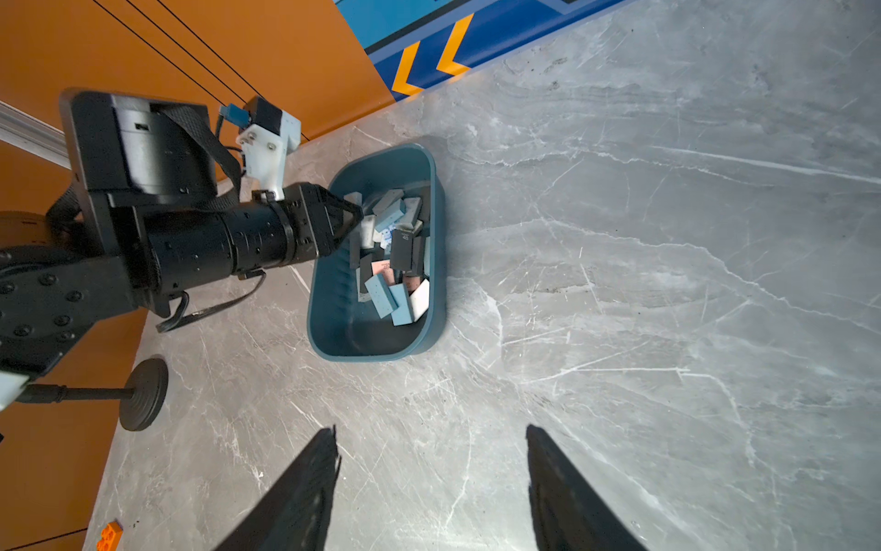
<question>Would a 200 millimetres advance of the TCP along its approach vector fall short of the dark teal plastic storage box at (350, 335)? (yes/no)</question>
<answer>Yes</answer>
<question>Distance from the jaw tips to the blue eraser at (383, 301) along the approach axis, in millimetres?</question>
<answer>239 millimetres</answer>
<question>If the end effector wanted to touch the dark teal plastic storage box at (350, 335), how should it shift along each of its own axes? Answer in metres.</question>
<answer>Left: 0.107 metres / down: 0.164 metres / forward: 0.261 metres</answer>
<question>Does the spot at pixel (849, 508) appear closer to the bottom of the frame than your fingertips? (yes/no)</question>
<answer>Yes</answer>
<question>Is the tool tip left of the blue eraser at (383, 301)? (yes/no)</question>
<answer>No</answer>
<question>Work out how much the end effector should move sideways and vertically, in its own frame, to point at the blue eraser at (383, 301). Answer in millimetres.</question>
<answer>Left: 56 millimetres / down: 101 millimetres</answer>
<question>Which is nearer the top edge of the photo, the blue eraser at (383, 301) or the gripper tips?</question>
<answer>The blue eraser at (383, 301)</answer>
